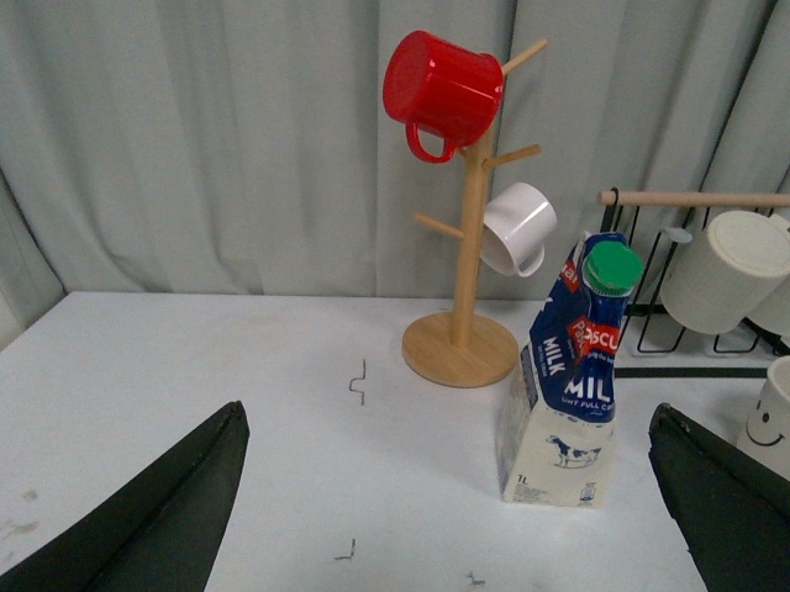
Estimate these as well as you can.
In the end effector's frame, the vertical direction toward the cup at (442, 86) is up.
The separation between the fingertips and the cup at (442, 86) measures 30.4cm.
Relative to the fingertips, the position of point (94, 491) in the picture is lower.
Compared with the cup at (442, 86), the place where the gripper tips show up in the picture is lower.
